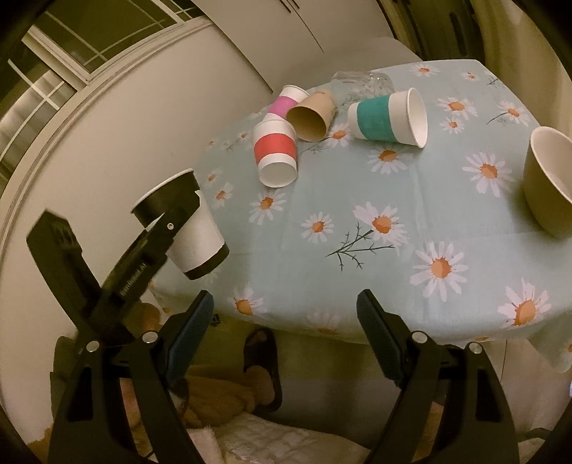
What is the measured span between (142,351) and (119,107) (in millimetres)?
966

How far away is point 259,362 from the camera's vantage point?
0.60 metres

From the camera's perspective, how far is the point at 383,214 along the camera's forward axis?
21.1 centimetres

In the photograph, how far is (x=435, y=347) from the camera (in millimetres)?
63

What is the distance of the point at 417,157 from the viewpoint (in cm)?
21.4

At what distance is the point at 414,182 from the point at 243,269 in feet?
0.77

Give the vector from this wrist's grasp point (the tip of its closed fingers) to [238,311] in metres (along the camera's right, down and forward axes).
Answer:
(-0.057, 0.056, 0.134)

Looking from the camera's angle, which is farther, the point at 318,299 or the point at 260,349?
the point at 260,349

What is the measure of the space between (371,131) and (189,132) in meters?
0.93

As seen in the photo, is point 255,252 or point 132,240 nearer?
point 255,252

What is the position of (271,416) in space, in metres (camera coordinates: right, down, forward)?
(-0.038, 0.569, 0.526)

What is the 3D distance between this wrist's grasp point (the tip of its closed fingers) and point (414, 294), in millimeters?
116

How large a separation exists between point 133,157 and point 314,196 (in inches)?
30.38

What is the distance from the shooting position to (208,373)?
425 millimetres

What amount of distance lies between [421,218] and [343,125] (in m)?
0.21

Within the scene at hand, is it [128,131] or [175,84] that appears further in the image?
[175,84]

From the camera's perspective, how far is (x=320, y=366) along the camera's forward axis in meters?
0.55

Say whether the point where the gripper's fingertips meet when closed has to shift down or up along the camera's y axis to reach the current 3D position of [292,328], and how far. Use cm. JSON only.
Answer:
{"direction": "down", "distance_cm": 6.6}

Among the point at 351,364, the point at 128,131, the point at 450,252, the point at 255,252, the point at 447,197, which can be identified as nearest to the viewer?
the point at 450,252

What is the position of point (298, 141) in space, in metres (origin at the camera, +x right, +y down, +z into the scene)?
(0.026, -0.167, 0.354)

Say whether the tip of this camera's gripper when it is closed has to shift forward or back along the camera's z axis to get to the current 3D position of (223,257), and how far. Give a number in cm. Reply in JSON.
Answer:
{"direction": "forward", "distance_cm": 7.3}

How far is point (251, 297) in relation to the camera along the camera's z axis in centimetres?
25.6

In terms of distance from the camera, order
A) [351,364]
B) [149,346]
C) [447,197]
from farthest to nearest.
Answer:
[351,364] > [447,197] > [149,346]

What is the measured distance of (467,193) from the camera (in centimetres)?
16.2

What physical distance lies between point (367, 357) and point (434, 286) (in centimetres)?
45.1

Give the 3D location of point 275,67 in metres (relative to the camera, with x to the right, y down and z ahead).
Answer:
(-0.054, -1.209, 1.221)

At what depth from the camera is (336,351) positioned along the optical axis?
0.55m
